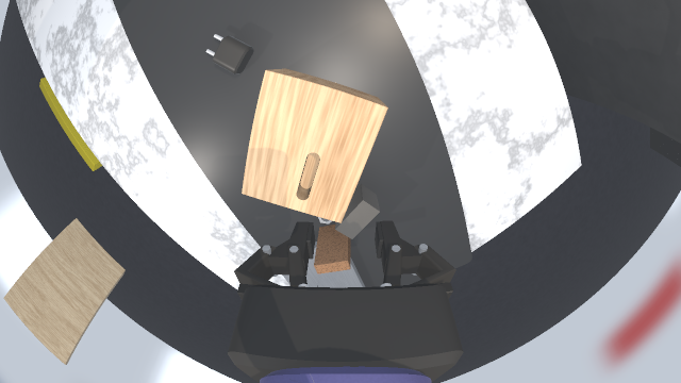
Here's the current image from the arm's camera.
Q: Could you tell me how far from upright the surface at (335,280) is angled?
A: 84 deg
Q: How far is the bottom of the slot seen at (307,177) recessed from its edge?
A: 2 centimeters
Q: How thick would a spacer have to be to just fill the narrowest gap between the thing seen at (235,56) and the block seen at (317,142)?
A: 4 centimeters
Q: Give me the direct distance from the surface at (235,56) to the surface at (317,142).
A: 13 centimeters
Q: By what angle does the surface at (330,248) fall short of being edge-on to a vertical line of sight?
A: 0 deg
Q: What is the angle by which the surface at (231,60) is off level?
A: 1 deg
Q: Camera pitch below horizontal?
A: 61 deg
